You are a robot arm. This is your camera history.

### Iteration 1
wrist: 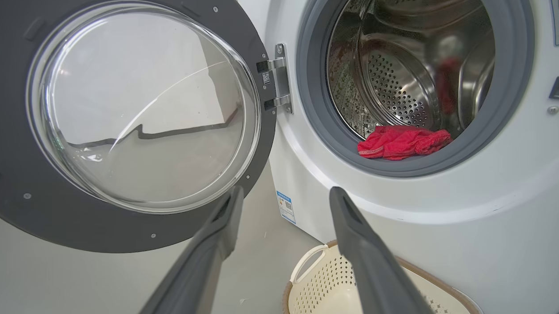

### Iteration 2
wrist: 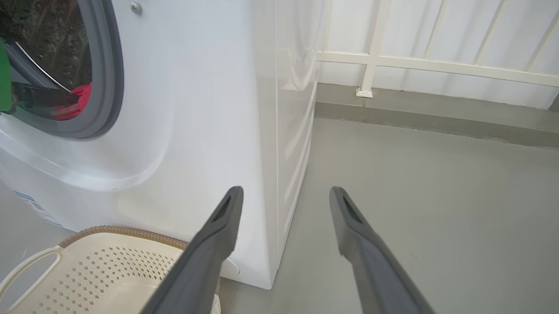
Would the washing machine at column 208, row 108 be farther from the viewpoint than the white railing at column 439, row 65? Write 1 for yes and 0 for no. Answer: 0
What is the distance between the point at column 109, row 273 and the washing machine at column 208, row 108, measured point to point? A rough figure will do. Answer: 443 mm.
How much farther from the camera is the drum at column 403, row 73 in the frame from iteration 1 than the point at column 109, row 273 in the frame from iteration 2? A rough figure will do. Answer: 245 mm.
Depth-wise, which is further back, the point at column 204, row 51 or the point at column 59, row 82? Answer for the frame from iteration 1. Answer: The point at column 204, row 51.
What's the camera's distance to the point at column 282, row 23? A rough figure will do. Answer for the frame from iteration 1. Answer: 431 mm.
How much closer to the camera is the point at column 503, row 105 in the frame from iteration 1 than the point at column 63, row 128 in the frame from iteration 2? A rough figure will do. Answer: 51 mm.
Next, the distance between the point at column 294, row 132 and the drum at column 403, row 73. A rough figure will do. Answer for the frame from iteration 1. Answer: 390 mm.
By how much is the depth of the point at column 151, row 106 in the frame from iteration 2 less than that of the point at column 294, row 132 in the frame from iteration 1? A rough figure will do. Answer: 310 mm.
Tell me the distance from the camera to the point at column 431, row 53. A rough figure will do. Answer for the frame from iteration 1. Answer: 570 mm.
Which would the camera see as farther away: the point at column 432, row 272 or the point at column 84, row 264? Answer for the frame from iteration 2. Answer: The point at column 432, row 272.
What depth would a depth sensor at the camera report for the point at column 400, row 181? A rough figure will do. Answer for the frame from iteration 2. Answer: 682 mm.
